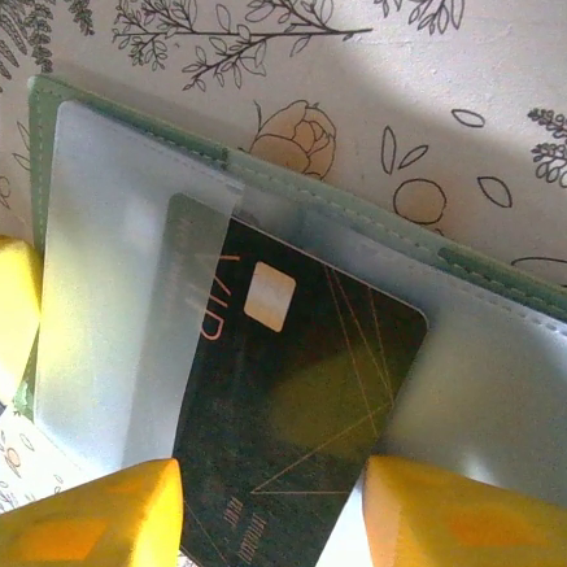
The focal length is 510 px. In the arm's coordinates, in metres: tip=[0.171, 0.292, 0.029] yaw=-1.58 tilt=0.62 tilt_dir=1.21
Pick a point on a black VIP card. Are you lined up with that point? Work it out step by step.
Black VIP card: pixel (305, 354)
Spot straight below the gripper: (290, 467)
Offset right in the image: about 0.004 m
Offset up in the image: about 0.024 m
Image right, in the arm's axes = (cos(yaw), sin(yaw)) = (cos(-1.58), sin(-1.58)) = (-0.009, -1.000)
Image up, in the arm's axes = (-sin(yaw), cos(yaw)) = (1.000, -0.009)
Move = offset right * image right + offset up * image up = 0.004 * (-0.009, -1.000) + 0.024 * (1.000, -0.009) = (0.024, -0.004) m
Target = tip + move = (0.171, 0.292) + (0.024, -0.004) = (0.195, 0.288) m
Length of the move = sqrt(0.024^2 + (-0.004)^2) = 0.024 m
Lined up (within 0.02 m)? 0.024 >= 0.02, so no
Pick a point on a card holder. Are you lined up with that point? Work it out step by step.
Card holder: pixel (541, 395)
Spot straight below the gripper: (290, 467)
Offset right in the image: about 0.041 m
Offset up in the image: about 0.023 m
Image right, in the arm's axes = (cos(yaw), sin(yaw)) = (cos(-1.58), sin(-1.58)) = (-0.009, -1.000)
Image up, in the arm's axes = (-sin(yaw), cos(yaw)) = (1.000, -0.009)
Move = offset right * image right + offset up * image up = 0.041 * (-0.009, -1.000) + 0.023 * (1.000, -0.009) = (0.023, -0.041) m
Target = tip + move = (0.171, 0.292) + (0.023, -0.041) = (0.194, 0.251) m
Length of the move = sqrt(0.023^2 + (-0.041)^2) = 0.047 m
Lined up (within 0.02 m)? 0.047 >= 0.02, so no
